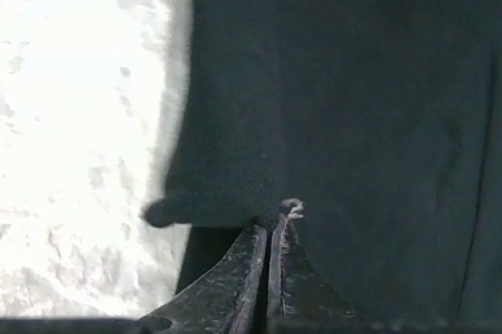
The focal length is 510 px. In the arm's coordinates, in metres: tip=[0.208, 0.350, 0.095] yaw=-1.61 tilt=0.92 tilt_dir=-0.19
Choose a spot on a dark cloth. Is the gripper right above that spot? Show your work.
Dark cloth: pixel (441, 51)
Spot straight below the gripper: (247, 216)
Error right in the picture: about 0.091 m
Error up in the picture: about 0.076 m
Picture right, in the arm's axes = (cos(yaw), sin(yaw)) = (cos(-1.61), sin(-1.61)) = (-0.039, -0.999)
Picture up, in the arm's axes = (-sin(yaw), cos(yaw)) = (0.999, -0.039)
Move = error right * picture right + error up * picture up = 0.091 * (-0.039, -0.999) + 0.076 * (0.999, -0.039) = (0.072, -0.094) m
Goal = tip + move = (0.208, 0.350) + (0.072, -0.094) = (0.280, 0.256) m
Length of the move = sqrt(0.072^2 + (-0.094)^2) = 0.118 m
Lined up (within 0.02 m)? 0.118 >= 0.02, so no
